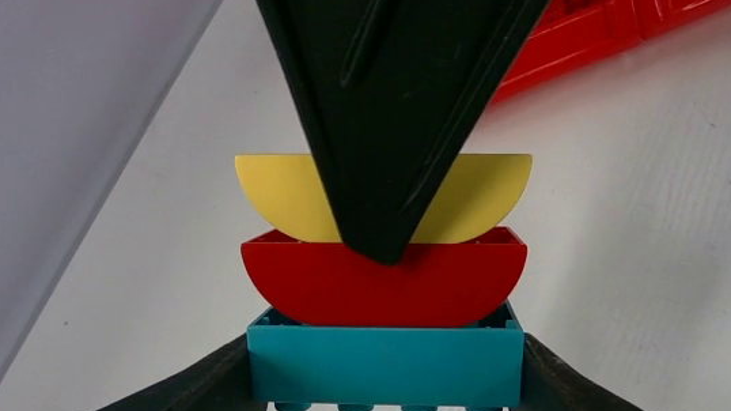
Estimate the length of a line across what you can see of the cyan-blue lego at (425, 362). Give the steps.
Real size ≈ 6.3 cm
Opposite edges: (252, 366), (522, 360)
Size in pixels = √((522 - 252)² + (366 - 360)²) = 270 px
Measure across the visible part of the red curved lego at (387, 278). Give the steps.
Real size ≈ 5.9 cm
Opposite edges: (252, 281), (518, 276)
Size in pixels = √((518 - 252)² + (281 - 276)²) = 266 px
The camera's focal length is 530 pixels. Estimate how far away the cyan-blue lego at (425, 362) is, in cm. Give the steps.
Depth = focal length × real size / size in pixels = 530 × 6.3 / 270 = 12.4 cm
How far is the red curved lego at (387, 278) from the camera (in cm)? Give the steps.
Depth = focal length × real size / size in pixels = 530 × 5.9 / 266 = 11.8 cm
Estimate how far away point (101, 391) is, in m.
0.379
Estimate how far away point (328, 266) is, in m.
0.116
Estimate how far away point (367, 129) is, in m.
0.095
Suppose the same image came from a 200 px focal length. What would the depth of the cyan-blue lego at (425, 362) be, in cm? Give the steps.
Depth = focal length × real size / size in pixels = 200 × 6.3 / 270 = 4.7 cm
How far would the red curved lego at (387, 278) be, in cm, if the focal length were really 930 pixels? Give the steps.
Depth = focal length × real size / size in pixels = 930 × 5.9 / 266 = 20.6 cm
